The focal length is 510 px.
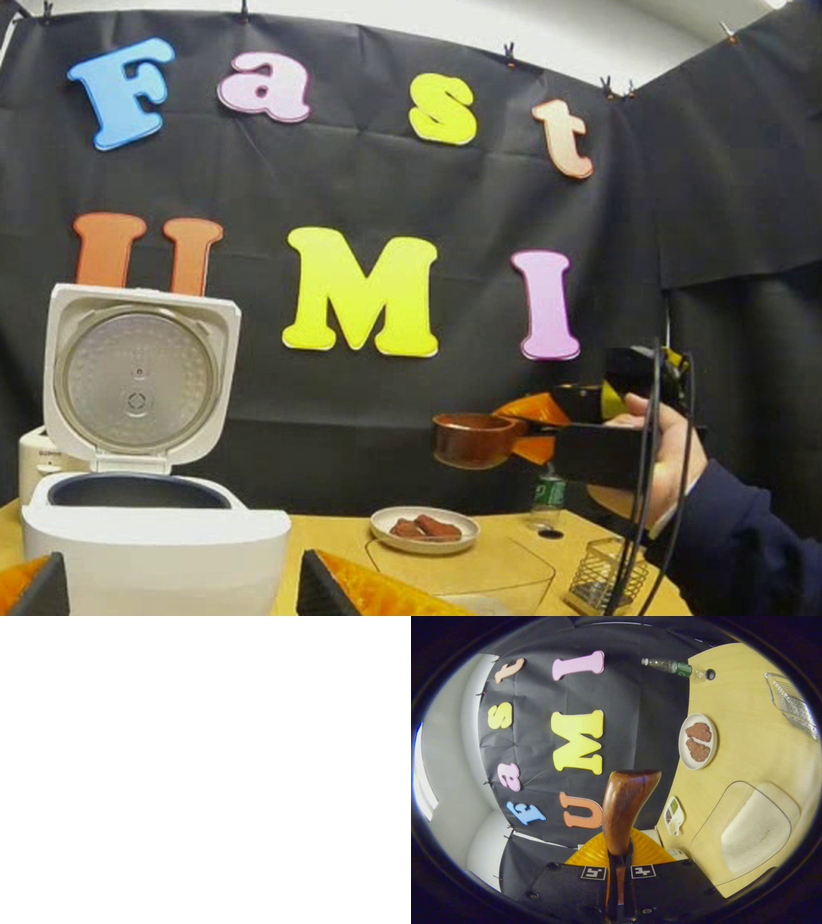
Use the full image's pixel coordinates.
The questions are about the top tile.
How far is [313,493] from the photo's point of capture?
0.957 m

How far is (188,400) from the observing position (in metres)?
0.529

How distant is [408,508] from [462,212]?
764 millimetres

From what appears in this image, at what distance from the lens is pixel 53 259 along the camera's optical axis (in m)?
0.810

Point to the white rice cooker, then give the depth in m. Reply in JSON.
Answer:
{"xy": [156, 578], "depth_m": 0.265}

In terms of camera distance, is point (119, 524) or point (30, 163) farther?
point (30, 163)

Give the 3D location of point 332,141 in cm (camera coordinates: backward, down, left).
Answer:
(-111.4, -44.6, 15.6)

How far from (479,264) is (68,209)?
93.8cm

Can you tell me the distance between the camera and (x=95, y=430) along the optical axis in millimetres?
464

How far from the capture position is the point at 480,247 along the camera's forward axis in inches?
47.28

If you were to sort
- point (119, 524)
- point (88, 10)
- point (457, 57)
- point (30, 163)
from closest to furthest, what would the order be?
point (119, 524) < point (30, 163) < point (88, 10) < point (457, 57)

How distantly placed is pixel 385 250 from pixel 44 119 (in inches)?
34.08

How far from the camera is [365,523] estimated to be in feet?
2.773

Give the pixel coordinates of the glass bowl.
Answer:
[463,572]

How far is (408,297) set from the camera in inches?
43.99

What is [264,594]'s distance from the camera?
1.067 feet

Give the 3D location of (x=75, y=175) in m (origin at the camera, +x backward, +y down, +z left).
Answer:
(-0.858, -0.351, 0.687)

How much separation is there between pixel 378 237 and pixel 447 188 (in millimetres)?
246

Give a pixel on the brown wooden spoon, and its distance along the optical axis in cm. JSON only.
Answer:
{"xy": [474, 439], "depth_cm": 41.0}

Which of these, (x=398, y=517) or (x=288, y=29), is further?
(x=288, y=29)
